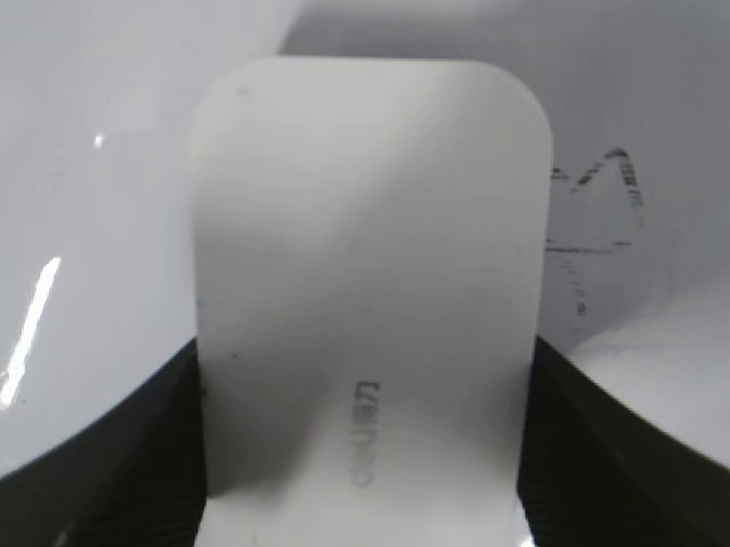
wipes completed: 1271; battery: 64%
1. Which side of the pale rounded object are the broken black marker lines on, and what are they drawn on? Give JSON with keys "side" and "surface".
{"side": "right", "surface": "glossy white surface"}
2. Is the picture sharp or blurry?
It is rather blurry, with soft edges and unclear print.
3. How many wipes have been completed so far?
1271 wipes
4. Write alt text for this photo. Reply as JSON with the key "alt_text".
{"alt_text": "Close-up of a pale, rounded rectangular object between dark gripper fingers, in front of a glossy white surface with faint black marks."}
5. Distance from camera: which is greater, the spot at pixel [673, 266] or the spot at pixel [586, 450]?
The spot at pixel [673, 266].
